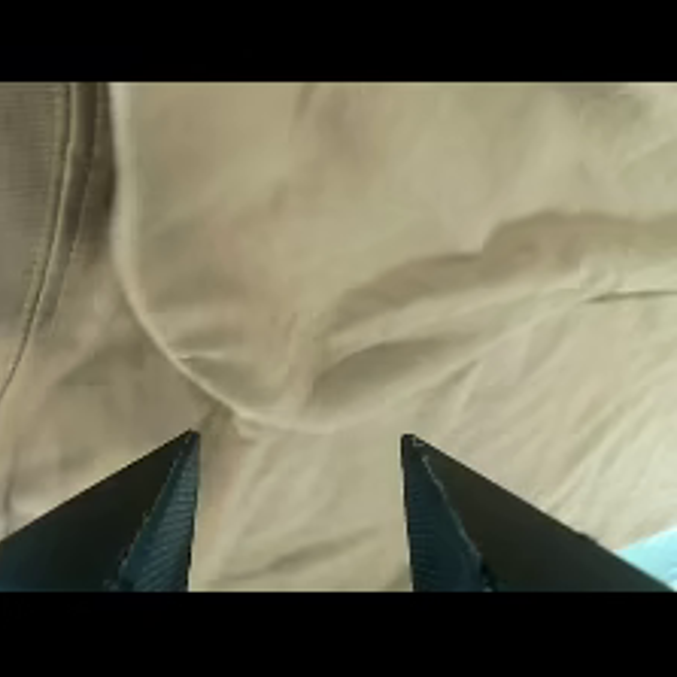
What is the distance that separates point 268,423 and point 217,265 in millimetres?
68

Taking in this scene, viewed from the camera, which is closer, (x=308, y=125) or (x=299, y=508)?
(x=308, y=125)

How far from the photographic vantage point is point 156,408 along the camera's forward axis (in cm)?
21.7

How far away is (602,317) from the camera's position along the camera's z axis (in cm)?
32.8

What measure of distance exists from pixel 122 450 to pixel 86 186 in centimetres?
8.6

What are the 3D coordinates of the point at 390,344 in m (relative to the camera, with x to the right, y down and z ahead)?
(0.018, 0.002, 0.259)

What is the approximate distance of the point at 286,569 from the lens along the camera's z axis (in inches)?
11.82

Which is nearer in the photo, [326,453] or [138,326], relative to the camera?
[138,326]

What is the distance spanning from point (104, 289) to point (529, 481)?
0.843 ft

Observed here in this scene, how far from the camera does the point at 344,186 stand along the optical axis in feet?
0.69

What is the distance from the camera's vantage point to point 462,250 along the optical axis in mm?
253

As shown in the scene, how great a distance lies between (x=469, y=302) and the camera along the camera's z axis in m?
0.27

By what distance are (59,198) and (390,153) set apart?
9.5 centimetres

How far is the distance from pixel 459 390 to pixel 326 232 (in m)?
0.11

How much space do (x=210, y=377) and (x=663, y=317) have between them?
0.24m

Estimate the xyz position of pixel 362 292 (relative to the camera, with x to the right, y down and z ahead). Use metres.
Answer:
(0.008, -0.015, 0.238)

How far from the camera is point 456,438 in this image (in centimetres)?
31.7

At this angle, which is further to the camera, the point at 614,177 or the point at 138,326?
the point at 614,177

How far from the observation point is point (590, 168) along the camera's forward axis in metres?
0.27

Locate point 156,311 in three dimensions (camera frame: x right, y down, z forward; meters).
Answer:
(-0.050, -0.008, 0.199)

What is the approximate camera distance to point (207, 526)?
0.26 m
